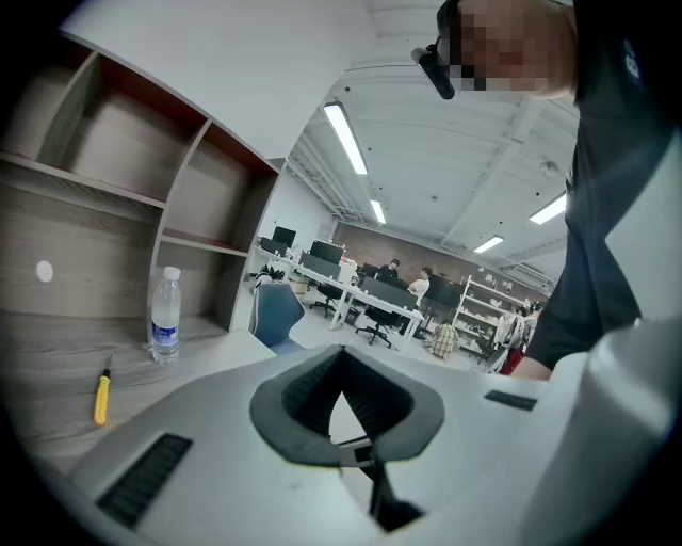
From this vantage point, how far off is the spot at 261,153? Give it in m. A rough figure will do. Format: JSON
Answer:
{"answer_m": 0.5}
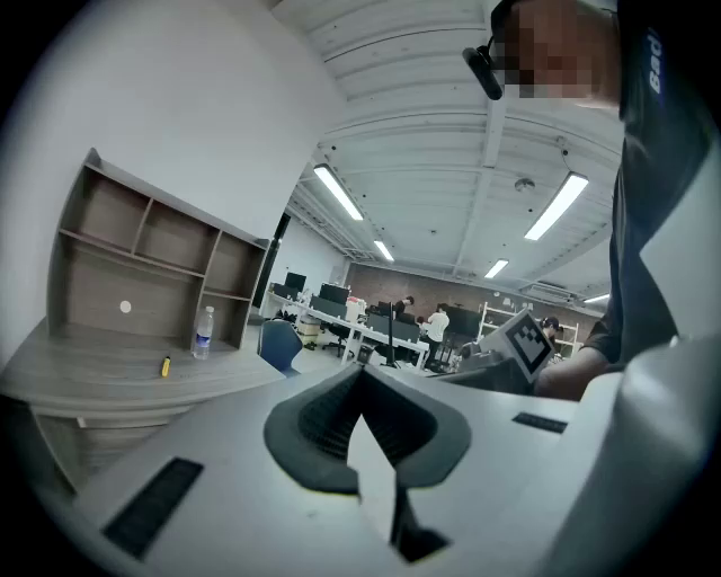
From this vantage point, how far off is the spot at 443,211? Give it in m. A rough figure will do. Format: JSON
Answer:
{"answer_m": 2.4}
